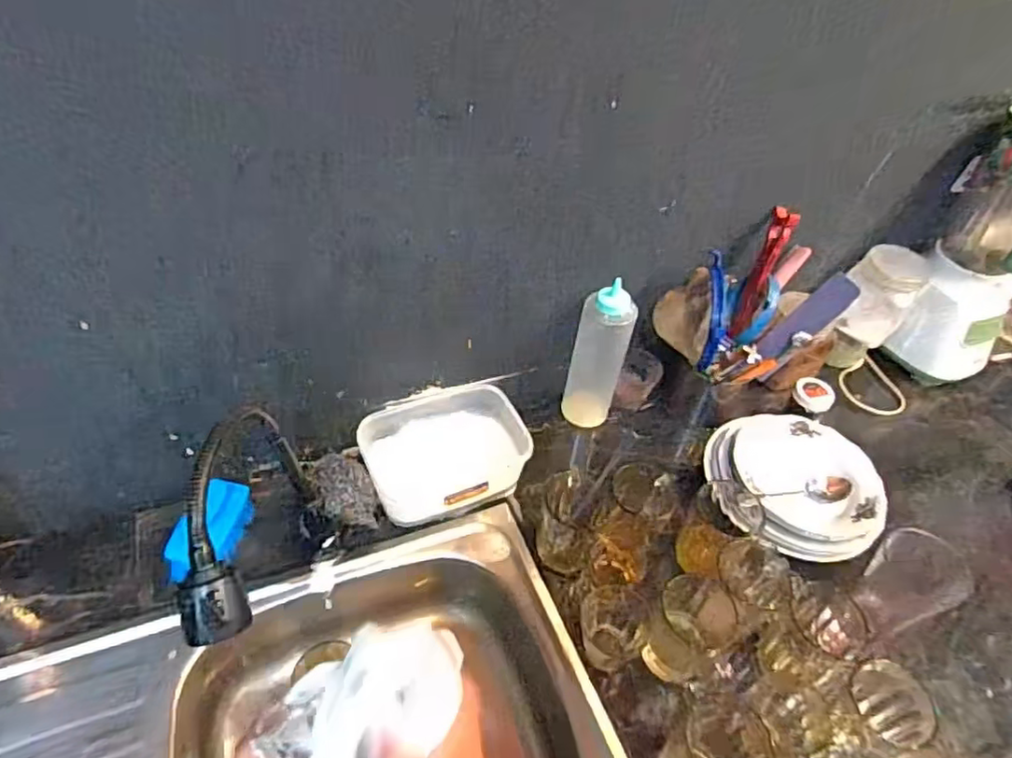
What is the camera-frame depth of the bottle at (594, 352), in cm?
84.6
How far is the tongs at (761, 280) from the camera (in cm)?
84.5
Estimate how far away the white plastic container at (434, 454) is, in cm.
80.7
